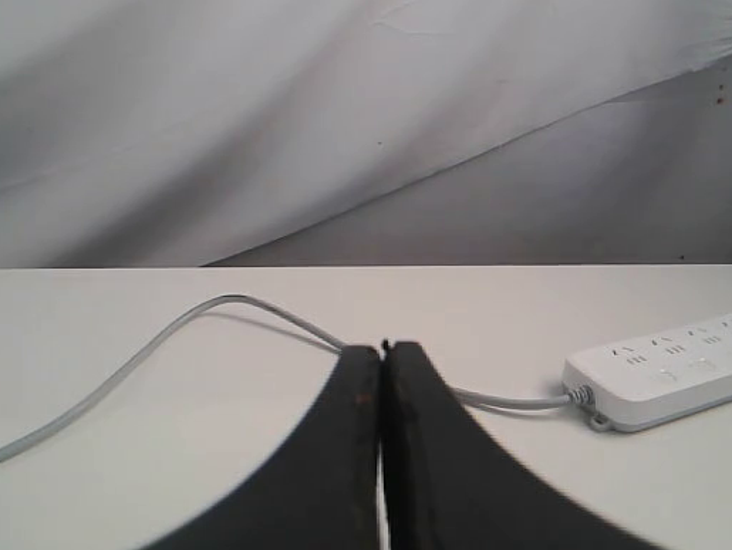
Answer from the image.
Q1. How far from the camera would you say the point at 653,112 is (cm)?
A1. roughly 99.9 centimetres

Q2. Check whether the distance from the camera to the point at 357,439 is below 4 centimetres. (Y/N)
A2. N

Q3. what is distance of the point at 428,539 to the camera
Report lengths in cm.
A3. roughly 6.3 centimetres

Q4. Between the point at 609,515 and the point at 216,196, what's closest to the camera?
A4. the point at 609,515

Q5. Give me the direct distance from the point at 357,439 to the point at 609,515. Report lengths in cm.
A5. roughly 38.6 centimetres

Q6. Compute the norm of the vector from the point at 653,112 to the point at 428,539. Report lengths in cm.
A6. roughly 105.4 centimetres

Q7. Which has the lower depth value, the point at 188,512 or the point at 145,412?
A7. the point at 188,512

